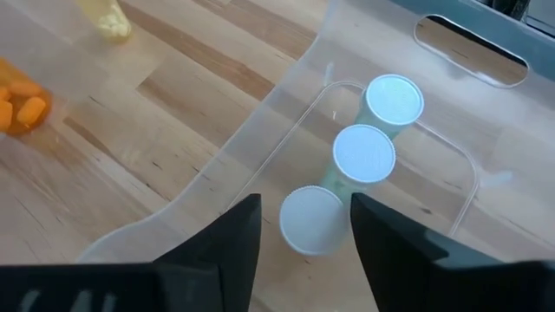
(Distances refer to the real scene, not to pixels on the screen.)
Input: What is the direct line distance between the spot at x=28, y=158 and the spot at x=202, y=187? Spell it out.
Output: Eleven centimetres.
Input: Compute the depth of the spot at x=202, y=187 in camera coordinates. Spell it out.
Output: Eighteen centimetres.
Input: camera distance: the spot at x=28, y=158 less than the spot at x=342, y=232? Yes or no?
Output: No.
